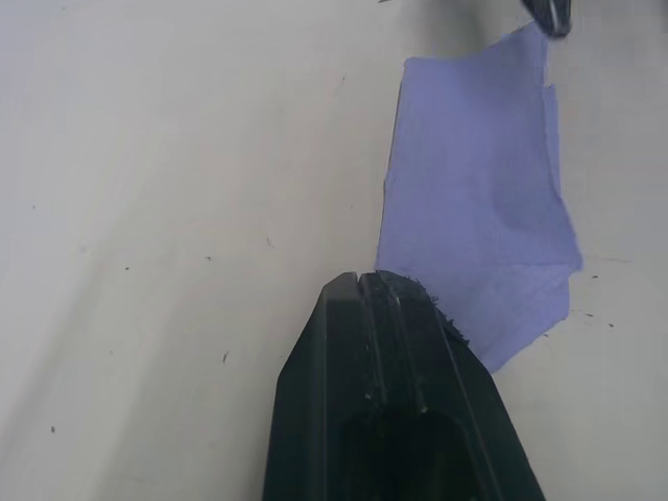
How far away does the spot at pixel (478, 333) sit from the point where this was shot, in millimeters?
I'd say 91 mm.
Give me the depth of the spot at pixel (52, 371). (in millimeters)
It's roughly 97 mm from the lens.
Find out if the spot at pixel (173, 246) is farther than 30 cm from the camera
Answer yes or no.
no
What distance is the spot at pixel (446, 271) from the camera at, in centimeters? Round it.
About 10 cm from the camera.
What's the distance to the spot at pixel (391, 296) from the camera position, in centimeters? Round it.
It's roughly 7 cm from the lens.
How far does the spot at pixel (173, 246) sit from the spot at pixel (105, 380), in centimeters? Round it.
My estimate is 4 cm.
